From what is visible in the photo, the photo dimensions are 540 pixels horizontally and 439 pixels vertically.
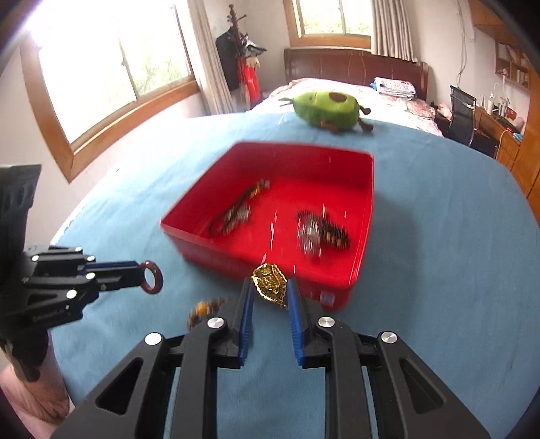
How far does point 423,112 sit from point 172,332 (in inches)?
93.81

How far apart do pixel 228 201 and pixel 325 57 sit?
2.62m

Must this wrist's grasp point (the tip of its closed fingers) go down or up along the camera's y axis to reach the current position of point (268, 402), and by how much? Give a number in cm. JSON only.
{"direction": "down", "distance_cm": 13.8}

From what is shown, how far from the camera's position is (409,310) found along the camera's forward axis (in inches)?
7.45

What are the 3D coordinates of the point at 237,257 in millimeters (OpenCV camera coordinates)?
(-33, 28, 206)

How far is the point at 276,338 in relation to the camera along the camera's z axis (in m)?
0.20

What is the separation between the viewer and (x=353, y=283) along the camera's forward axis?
0.17 m

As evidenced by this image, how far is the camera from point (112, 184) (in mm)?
534

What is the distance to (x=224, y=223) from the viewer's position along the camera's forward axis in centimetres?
32.2

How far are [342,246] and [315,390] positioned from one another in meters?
0.18

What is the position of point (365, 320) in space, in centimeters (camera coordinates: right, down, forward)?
(10.6, 10.0, 19.7)

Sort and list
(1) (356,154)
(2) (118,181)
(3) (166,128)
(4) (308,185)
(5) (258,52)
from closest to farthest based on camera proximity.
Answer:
1. (1) (356,154)
2. (4) (308,185)
3. (2) (118,181)
4. (3) (166,128)
5. (5) (258,52)

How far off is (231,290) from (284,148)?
0.25 metres

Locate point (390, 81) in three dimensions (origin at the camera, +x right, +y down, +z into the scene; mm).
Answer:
(1284, -1588, 1501)

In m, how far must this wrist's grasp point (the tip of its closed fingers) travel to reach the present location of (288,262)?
0.13

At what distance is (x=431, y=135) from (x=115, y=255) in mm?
869

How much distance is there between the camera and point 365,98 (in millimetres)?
1588

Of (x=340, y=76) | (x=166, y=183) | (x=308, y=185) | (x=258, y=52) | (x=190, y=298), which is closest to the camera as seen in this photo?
(x=190, y=298)

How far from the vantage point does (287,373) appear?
17.6cm

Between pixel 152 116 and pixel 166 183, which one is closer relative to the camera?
pixel 166 183

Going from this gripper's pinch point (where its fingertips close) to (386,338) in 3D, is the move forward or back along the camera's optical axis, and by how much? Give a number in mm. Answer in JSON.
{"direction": "back", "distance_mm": 66}

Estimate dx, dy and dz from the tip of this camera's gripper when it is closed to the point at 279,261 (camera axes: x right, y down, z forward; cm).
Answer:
(1.1, 0.4, 13.7)

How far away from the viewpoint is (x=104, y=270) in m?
0.12

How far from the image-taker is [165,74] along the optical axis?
1319 mm

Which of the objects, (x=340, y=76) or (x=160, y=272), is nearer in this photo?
(x=160, y=272)

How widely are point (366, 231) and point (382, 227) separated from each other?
9.9 cm

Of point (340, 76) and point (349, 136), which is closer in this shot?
point (349, 136)
